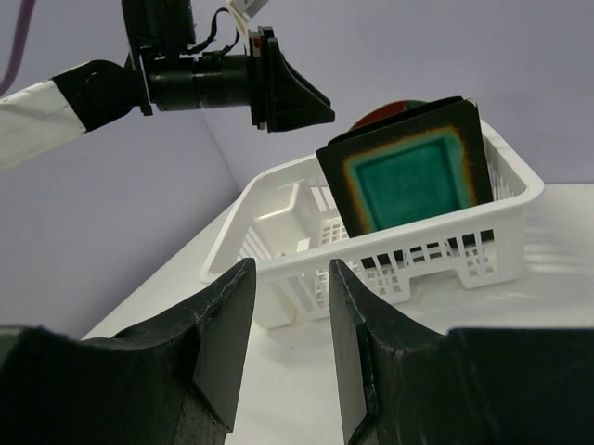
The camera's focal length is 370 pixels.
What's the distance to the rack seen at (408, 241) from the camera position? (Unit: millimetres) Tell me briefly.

405 millimeters, roughly.

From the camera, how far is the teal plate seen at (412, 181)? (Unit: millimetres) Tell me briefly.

Around 503 millimeters.

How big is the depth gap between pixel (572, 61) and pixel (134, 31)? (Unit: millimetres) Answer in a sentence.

It's 118 millimeters deeper.

